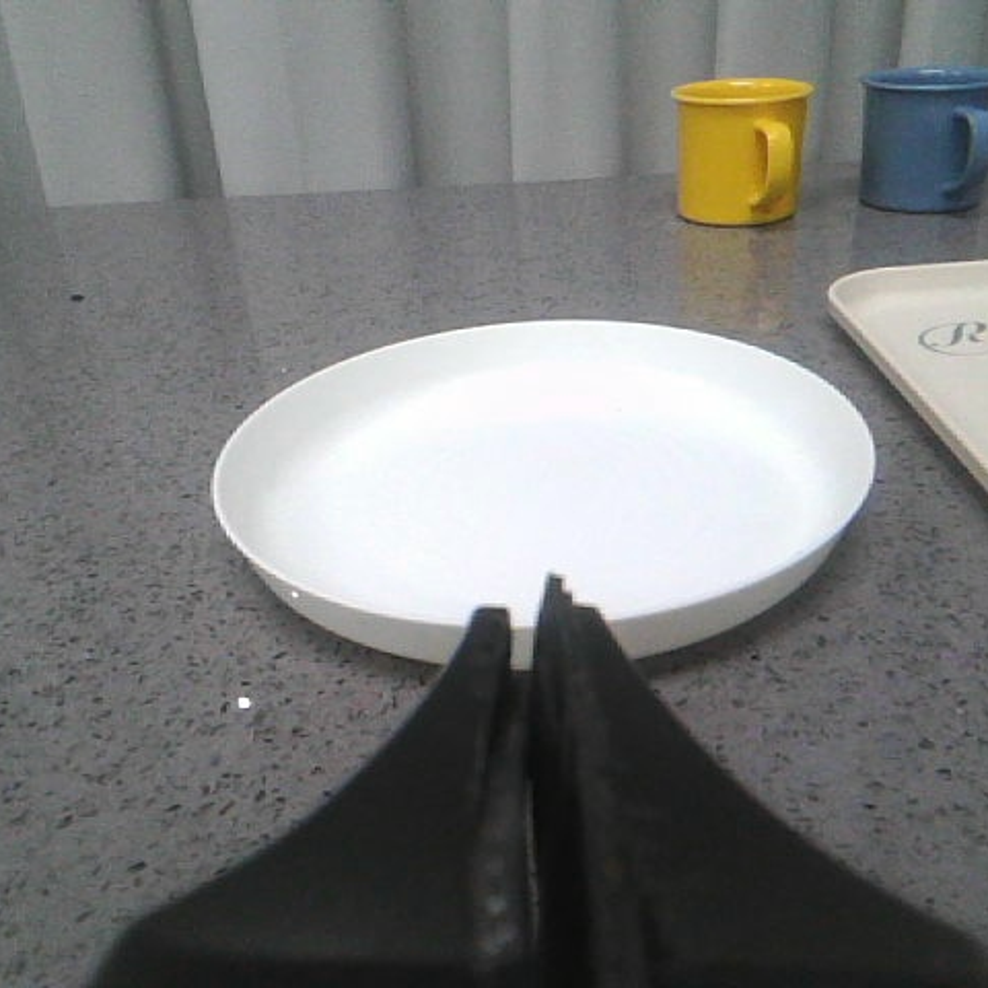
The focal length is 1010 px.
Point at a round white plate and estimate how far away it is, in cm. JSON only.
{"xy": [665, 468], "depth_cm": 31.2}
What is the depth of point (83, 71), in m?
0.653
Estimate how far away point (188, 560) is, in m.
0.279
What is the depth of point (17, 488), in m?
0.322
